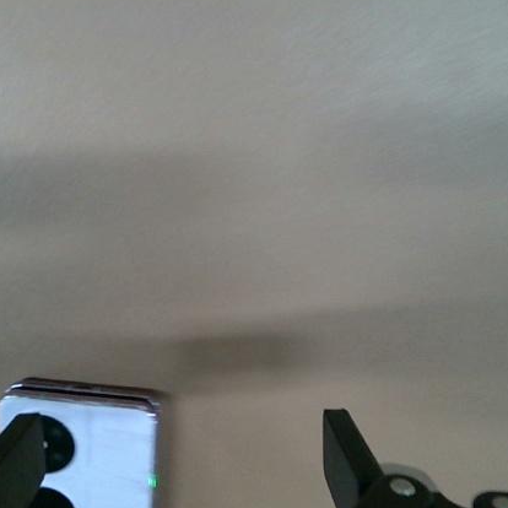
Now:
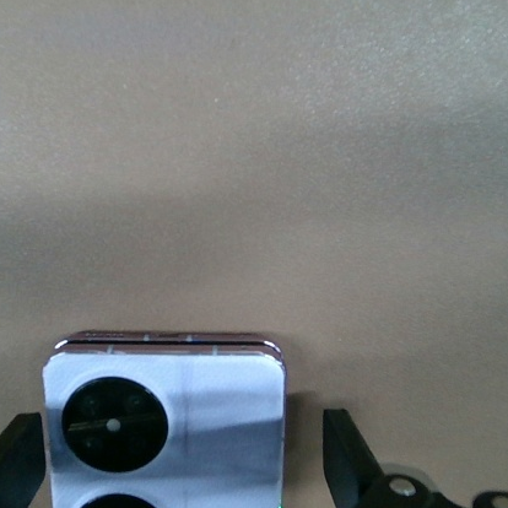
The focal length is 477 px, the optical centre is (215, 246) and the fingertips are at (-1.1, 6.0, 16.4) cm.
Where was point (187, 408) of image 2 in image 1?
[89, 439]
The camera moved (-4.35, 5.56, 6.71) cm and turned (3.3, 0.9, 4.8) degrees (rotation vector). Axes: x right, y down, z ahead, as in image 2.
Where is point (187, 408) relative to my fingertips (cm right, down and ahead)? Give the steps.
Same point in image 1: (89, 439)
Lens distortion: small
With the camera's turn undone = (89, 439) rotated by (-3.3, -0.9, -4.8) degrees = (96, 483)
Parallax in x = 96 - 187 = -91 px
Pixels from centre = 96 - 215 = -119 px
Depth = (focal length × move right - pixels from centre × move ahead) / parallax = (477 × (-4.35) - (-119) × 6.71) / (-91) = (-2074.95 - (-798.49)) / (-91) = -1276.46 / (-91) = 14.0 cm
Right of the camera = (x - centre x) × depth / focal length = (187 - 215) × 14.0 / 477 = -0.8 cm
Down from the camera = (y - centre y) × depth / focal length = (408 - 246) × 14.0 / 477 = 4.8 cm
From the fingertips = (right, down, depth) - fingertips = (-0.8, 4.8, 14.0) - (-1.1, 6.0, 16.4) = (0.3, -1.2, -2.4) cm
Between the fingers? maybe
